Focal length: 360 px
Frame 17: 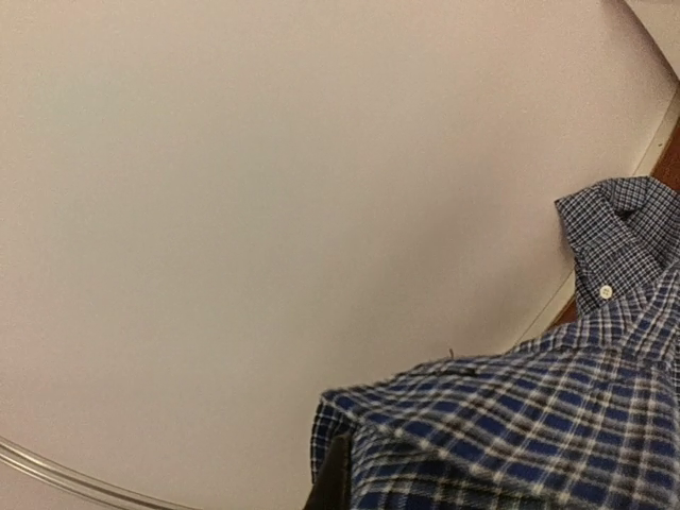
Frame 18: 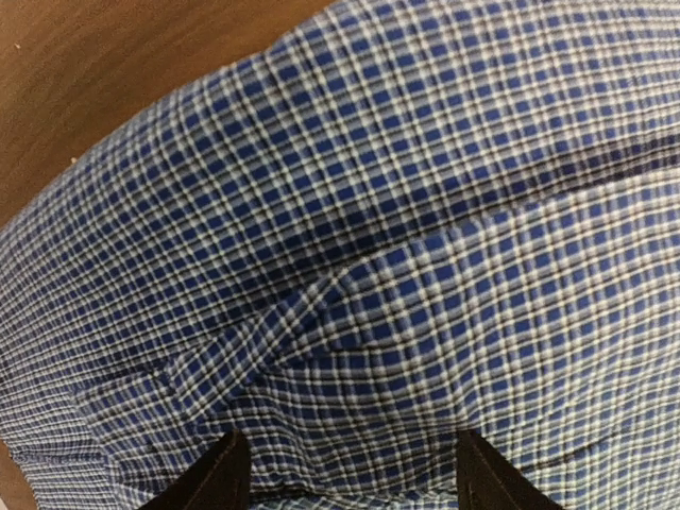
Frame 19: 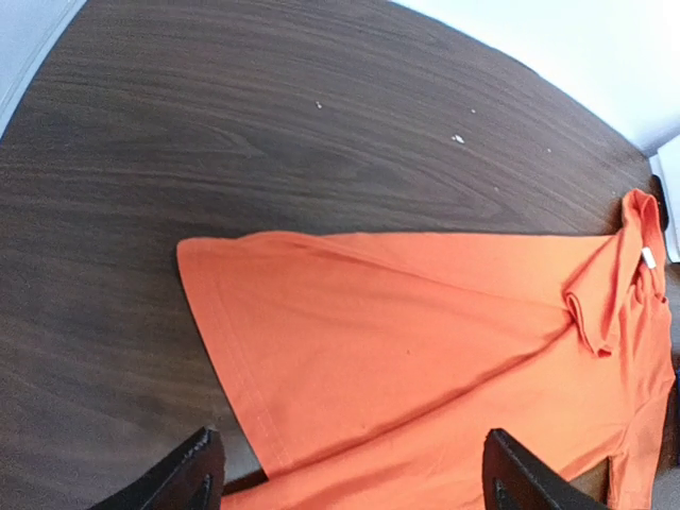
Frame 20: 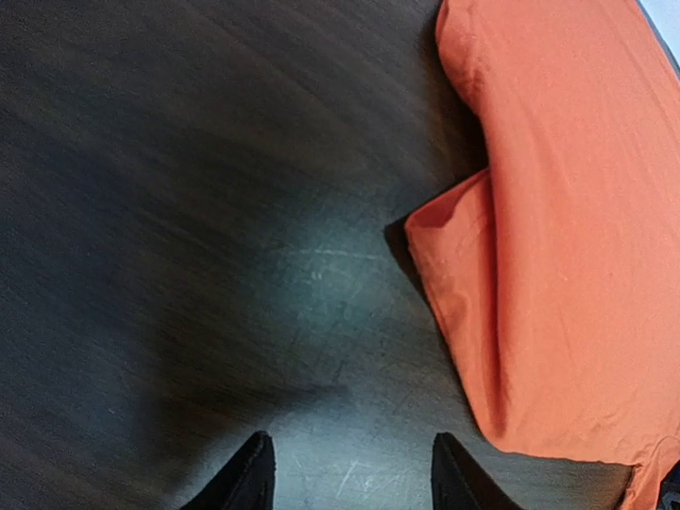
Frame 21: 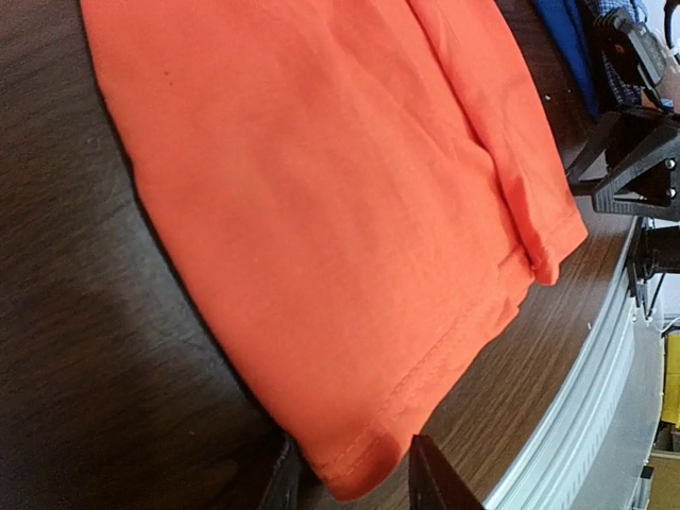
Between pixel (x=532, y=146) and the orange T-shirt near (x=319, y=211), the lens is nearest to the orange T-shirt near (x=319, y=211).
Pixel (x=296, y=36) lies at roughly 97 mm from the camera.
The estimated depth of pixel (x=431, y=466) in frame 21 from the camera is 73 mm.
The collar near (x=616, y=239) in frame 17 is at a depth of 275 mm.
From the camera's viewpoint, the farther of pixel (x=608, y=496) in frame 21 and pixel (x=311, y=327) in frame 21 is pixel (x=608, y=496) in frame 21.
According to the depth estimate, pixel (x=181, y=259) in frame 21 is 80 mm from the camera.
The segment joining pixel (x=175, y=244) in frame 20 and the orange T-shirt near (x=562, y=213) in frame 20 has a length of 176 mm.
